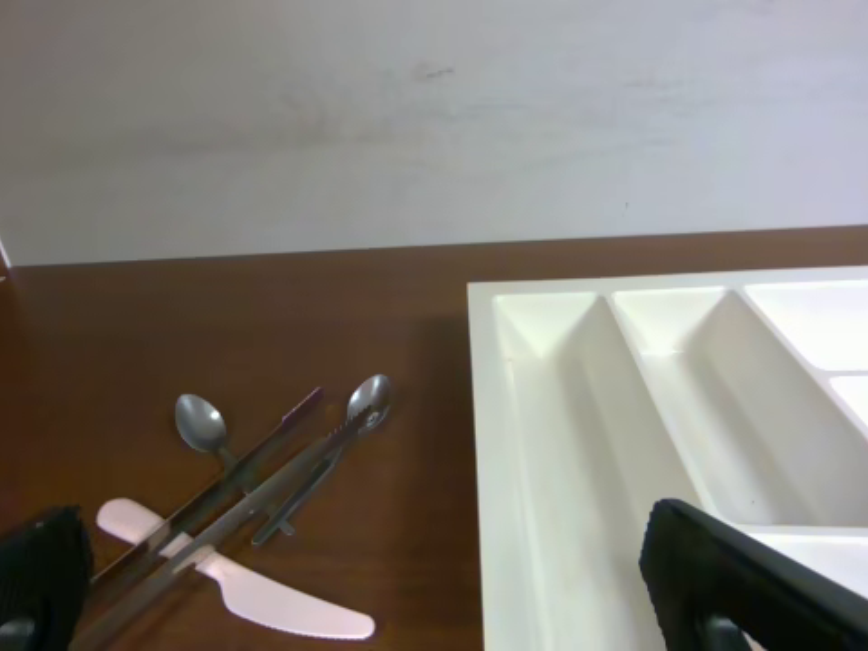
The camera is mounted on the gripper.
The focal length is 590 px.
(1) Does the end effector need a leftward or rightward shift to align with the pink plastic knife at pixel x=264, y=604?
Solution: Left
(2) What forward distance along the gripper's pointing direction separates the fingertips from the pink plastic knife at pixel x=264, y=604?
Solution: ~0.115 m
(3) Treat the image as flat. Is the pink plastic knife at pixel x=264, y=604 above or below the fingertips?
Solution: Below
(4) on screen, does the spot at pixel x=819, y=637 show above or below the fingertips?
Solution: Below
